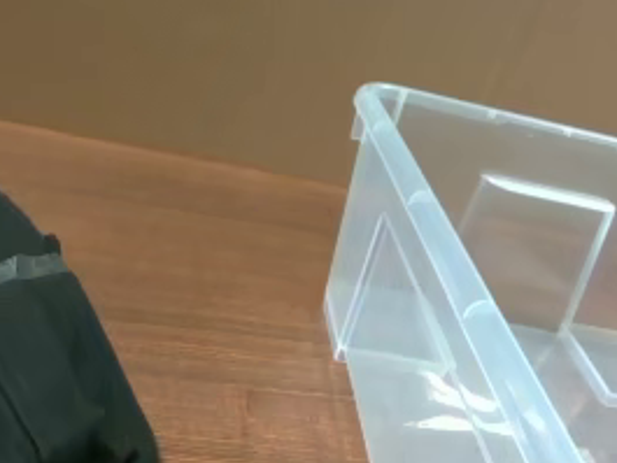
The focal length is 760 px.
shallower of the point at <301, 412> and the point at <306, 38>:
the point at <301, 412>
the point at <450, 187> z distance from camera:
46.4 cm
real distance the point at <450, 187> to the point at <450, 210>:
1.5 cm
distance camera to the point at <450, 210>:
47.0 cm
